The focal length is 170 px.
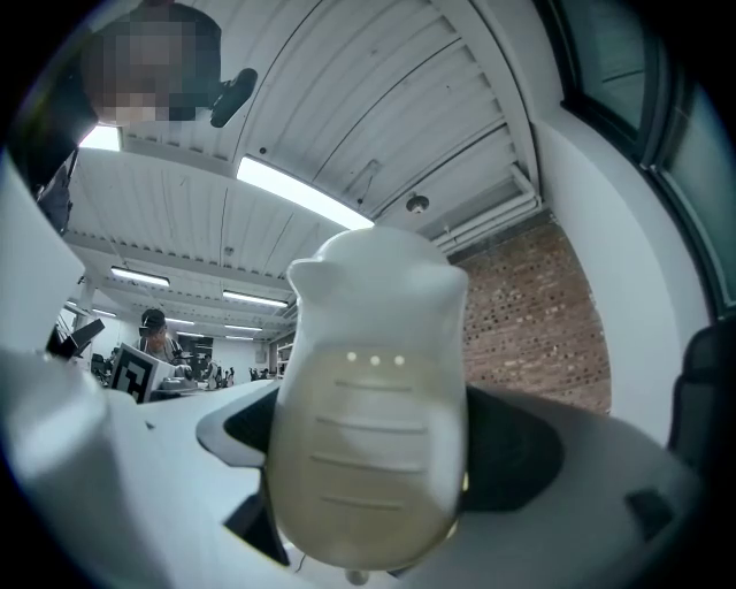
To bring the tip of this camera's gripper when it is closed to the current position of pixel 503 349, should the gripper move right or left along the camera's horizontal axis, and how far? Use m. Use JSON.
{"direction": "right", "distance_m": 1.396}

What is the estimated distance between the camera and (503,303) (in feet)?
5.234

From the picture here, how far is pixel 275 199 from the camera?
1.470 meters

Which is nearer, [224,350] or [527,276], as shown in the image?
[527,276]

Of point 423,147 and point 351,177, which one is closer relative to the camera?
point 423,147

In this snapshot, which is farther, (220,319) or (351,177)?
(220,319)

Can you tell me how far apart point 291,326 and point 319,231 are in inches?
143.84

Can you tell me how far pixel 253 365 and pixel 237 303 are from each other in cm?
266.2

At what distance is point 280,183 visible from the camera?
1022 millimetres

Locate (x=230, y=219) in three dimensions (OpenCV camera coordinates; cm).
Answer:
(-156.0, -87.5, 154.6)

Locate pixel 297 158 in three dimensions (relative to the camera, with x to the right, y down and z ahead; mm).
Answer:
(-590, -1130, 1132)

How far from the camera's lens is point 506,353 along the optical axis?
1.482 meters

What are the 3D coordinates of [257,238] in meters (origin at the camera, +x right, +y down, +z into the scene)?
(-1.437, -0.745, 1.929)

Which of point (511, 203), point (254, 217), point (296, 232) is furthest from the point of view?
point (296, 232)

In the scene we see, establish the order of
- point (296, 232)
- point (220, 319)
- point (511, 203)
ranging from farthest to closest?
point (220, 319), point (296, 232), point (511, 203)

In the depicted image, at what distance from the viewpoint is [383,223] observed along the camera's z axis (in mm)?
2005

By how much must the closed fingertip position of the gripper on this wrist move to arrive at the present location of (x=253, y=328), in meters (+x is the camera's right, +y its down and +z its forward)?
(-3.503, 0.891, 4.537)

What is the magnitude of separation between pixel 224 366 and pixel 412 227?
655.1 centimetres

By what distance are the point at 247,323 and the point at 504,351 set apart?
598.6 centimetres

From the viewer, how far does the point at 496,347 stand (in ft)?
5.150

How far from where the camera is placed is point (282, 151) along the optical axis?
1.046 m

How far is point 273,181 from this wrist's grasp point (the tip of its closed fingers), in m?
1.404

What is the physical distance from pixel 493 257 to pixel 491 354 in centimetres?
109.3

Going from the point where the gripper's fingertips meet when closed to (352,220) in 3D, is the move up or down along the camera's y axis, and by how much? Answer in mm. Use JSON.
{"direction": "up", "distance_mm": 729}

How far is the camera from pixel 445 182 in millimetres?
1481

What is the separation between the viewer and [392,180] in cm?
145.0

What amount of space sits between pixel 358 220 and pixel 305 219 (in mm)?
730
